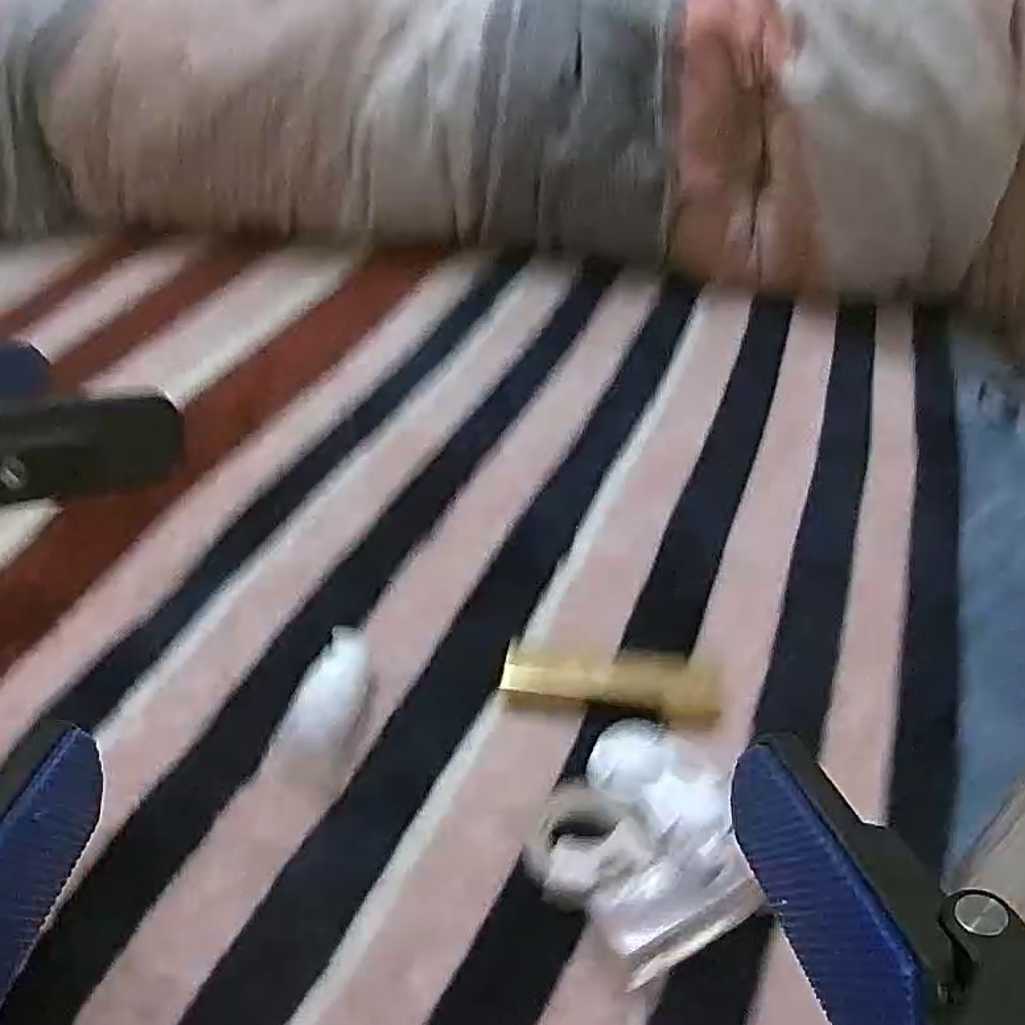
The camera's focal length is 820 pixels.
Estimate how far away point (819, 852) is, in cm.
8.4
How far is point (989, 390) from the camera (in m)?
0.462
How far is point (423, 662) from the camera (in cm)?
34.5
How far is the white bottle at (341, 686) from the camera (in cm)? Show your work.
Real span ≈ 5.4 cm
Edge pixels: (304, 757), (366, 641)
Span in pixels = √((366 − 304)² + (757 − 641)²) = 132 px
Distance = focal length × real span / span in pixels = 820 × 5.4 / 132 = 33.5 cm
